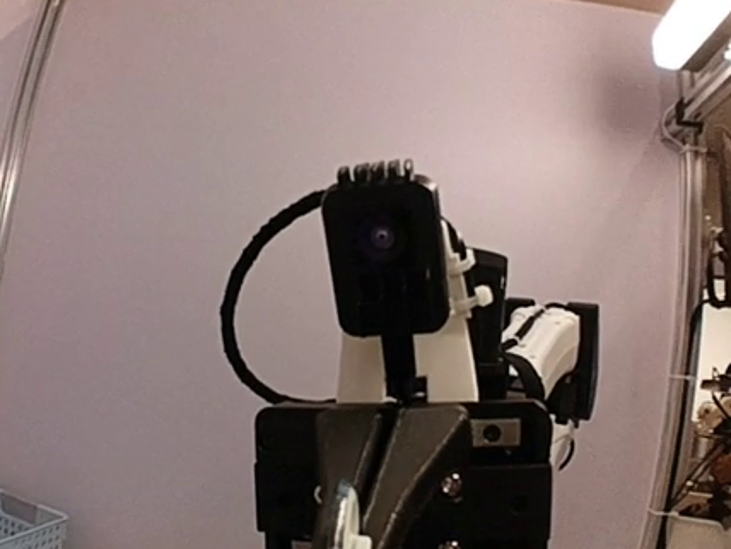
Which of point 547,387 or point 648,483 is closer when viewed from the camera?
point 547,387

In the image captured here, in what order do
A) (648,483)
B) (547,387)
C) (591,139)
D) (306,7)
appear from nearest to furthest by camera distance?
(547,387) → (648,483) → (591,139) → (306,7)

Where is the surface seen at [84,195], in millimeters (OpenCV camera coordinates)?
(-427, -122, 813)

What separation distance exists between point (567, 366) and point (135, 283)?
59.1 cm

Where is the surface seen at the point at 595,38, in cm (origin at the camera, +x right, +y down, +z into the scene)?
(34.1, -34.7, 76.9)

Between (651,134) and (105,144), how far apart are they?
0.808m

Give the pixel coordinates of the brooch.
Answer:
(340,548)

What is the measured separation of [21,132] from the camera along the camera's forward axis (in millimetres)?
829

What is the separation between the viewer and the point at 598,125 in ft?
2.473

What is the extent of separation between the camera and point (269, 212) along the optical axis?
2.561 ft

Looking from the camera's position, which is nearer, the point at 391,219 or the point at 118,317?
the point at 391,219

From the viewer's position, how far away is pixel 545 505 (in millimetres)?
171

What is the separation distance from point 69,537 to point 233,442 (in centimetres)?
32.5

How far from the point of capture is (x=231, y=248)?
779mm

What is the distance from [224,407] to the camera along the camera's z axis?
2.466 ft

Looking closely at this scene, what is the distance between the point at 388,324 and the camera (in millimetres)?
183

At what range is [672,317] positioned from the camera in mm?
713

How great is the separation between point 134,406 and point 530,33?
0.780 metres
